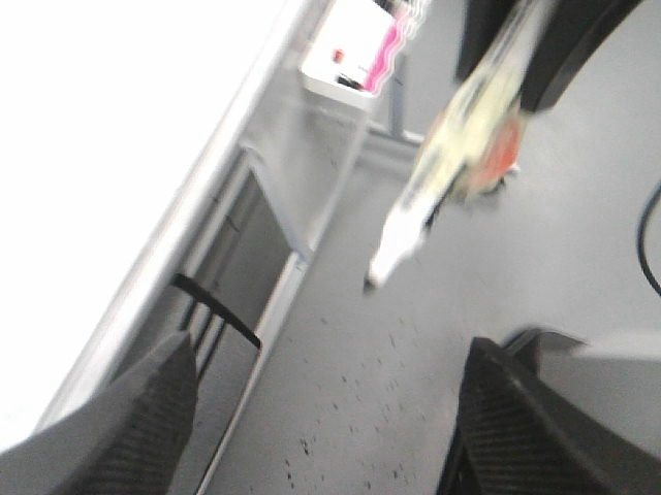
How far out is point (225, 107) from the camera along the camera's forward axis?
0.354 metres

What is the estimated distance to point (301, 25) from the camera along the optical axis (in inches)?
15.87

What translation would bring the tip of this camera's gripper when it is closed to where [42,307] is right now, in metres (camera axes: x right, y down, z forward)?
(-0.156, 0.011, 0.163)

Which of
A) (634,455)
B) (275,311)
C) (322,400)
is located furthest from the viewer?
(322,400)

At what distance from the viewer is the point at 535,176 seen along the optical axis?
1.252 metres

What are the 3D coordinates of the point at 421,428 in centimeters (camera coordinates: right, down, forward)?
(18.3, 40.7, 103.4)

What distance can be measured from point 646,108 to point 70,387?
56.46 inches

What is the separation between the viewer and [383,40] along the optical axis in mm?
561

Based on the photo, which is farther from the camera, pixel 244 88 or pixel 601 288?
pixel 601 288

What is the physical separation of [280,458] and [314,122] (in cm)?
72.7

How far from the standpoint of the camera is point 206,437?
0.594 meters

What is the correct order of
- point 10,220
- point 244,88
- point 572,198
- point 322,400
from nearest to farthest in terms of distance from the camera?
point 10,220
point 244,88
point 322,400
point 572,198

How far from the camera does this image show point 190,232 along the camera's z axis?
0.356m

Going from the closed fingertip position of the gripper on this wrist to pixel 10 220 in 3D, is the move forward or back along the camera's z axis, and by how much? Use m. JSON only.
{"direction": "forward", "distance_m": 0.149}

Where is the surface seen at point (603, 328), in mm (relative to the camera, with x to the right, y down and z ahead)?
(580, 216, 1093)

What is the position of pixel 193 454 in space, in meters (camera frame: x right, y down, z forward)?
(-0.154, 0.256, 0.576)

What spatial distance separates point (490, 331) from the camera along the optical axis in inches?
43.55

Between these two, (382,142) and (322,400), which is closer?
(322,400)

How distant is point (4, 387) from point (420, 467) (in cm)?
90.0

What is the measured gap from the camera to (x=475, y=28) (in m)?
0.147

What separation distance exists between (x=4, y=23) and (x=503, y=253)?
1093 mm

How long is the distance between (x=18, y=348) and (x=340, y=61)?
41.3cm

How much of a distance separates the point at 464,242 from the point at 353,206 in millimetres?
278

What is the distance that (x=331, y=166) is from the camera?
0.748 meters

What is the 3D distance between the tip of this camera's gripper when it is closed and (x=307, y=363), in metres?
1.029

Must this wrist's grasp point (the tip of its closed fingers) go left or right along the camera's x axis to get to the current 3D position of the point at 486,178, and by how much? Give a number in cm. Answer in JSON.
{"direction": "right", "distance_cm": 5.2}
